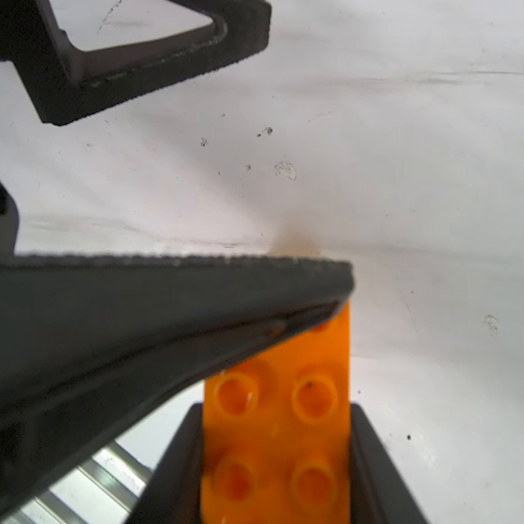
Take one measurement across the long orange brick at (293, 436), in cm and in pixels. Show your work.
Actual size ≈ 2.9 cm
Edges: (205, 436), (349, 436)
Apparent size = 349 - 205 = 144 px
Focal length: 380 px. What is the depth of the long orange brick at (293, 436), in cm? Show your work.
Depth = focal length · actual size / apparent size = 380 · 2.9 / 144 = 7.7 cm
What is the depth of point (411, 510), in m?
0.063
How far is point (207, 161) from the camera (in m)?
0.225
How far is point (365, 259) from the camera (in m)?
0.215
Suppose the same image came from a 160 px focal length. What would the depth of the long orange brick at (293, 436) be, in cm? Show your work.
Depth = focal length · actual size / apparent size = 160 · 2.9 / 144 = 3.2 cm
